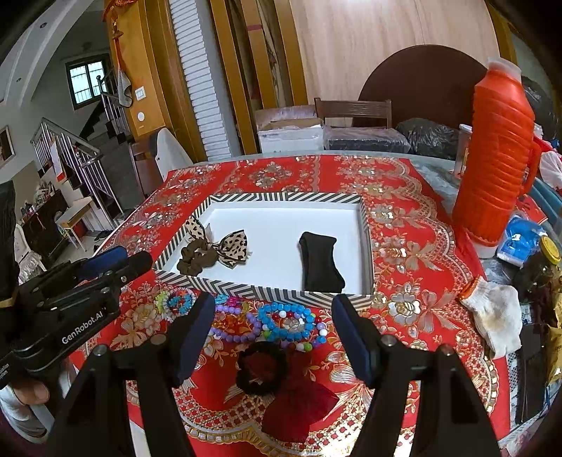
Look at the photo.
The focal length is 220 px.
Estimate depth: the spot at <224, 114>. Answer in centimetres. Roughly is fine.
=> 116 cm
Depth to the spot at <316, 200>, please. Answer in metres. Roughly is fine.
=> 0.41 m
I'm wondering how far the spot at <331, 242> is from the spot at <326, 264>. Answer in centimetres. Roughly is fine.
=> 5 cm
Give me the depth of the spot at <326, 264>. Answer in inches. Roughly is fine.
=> 11 in
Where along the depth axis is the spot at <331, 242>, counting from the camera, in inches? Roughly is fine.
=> 12 in
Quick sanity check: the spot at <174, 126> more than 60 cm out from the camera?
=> yes
